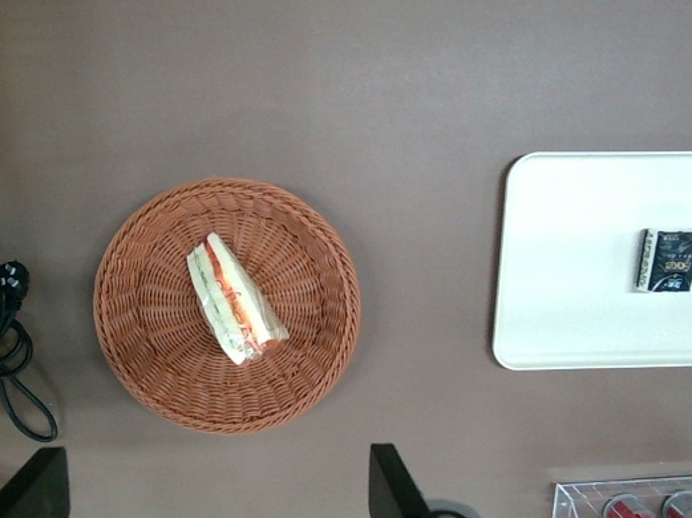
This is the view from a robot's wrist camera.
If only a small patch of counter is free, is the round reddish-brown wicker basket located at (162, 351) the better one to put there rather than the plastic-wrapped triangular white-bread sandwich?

no

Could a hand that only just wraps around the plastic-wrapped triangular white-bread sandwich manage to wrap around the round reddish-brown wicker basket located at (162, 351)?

no

